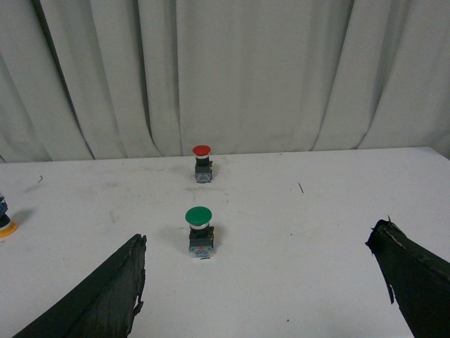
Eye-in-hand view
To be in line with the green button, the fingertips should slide 1.8 inches left.
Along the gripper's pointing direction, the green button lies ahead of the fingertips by 9.4 inches.
